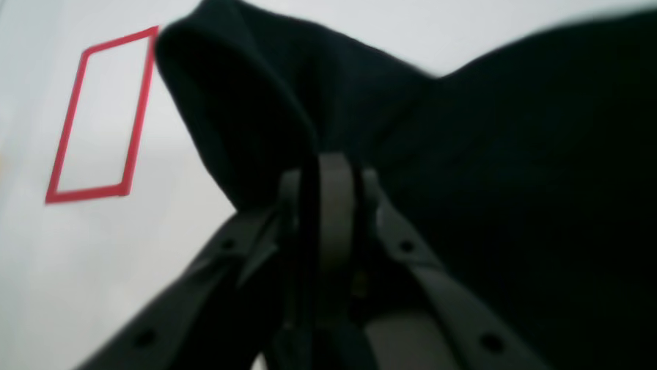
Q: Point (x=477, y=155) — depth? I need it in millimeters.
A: approx. 203mm
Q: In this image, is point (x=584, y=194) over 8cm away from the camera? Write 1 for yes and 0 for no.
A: 1
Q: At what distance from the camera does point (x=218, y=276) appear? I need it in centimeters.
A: approx. 7.6cm
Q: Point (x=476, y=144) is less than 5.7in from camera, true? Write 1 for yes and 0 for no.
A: 0
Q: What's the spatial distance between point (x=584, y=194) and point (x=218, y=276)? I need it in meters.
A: approx. 0.175m
